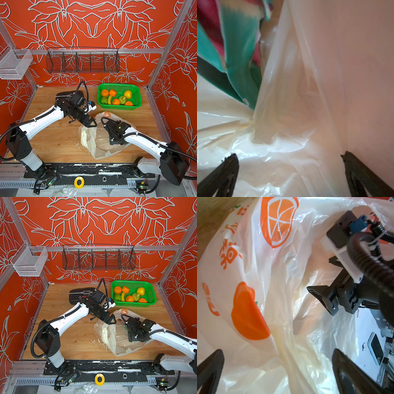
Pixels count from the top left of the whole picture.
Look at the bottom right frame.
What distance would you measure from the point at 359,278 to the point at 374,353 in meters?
0.552

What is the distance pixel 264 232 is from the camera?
112mm

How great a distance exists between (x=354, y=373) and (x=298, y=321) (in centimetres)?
23.8

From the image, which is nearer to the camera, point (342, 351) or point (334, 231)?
point (334, 231)

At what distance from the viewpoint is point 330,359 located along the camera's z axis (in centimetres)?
33.0

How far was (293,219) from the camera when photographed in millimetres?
149

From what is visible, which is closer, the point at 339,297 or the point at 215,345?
the point at 215,345

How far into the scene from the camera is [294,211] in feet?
0.467

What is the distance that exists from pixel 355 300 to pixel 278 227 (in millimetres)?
175

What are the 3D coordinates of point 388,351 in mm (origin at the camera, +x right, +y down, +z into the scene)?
(496, 283, 706)

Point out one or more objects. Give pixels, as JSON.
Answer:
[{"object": "plastic bag", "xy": [270, 303]}]

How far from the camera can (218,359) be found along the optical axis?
0.080m

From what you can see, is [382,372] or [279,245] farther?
[382,372]

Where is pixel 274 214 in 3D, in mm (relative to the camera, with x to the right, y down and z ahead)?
(-23, -84, 118)

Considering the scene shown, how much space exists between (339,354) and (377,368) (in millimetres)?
697

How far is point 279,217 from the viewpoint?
125 millimetres

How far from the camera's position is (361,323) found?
54.1 cm

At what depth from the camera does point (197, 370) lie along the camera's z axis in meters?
0.061
